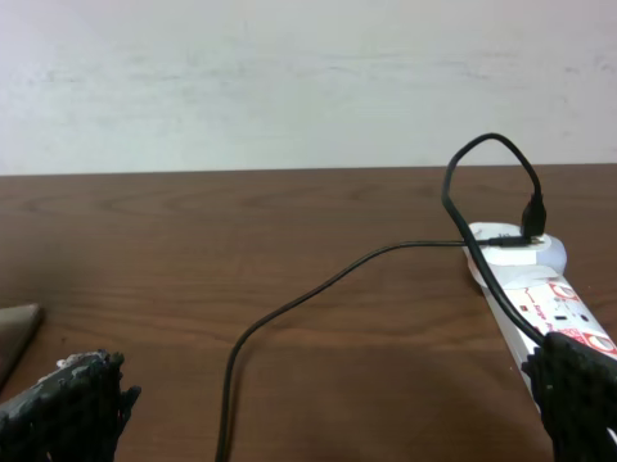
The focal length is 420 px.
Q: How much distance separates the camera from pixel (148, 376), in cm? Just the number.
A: 30.2
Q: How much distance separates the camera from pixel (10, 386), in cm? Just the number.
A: 30.0
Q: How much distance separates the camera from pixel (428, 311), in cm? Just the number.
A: 34.1
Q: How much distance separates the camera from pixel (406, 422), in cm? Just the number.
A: 25.9
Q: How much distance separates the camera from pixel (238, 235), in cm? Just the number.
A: 45.8
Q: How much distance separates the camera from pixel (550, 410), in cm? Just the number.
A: 8.6
